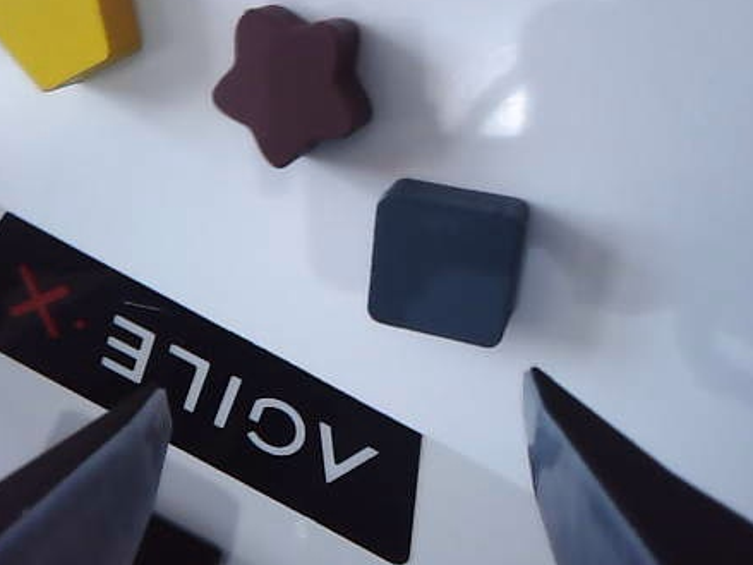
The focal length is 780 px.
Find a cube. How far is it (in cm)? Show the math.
Location: (448, 261)
Edge pixels: (373, 249), (521, 276)
Size in the image = √((521 - 373)² + (276 - 249)²) = 150 px
True size ≈ 3.2 cm
Distance from the camera = focal length × true size / size in the image = 780 × 3.2 / 150 = 16.6 cm
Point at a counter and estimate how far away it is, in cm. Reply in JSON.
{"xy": [722, 160], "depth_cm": 15.1}
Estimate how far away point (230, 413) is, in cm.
26.7
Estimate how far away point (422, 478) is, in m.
0.254
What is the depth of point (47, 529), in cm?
8.3
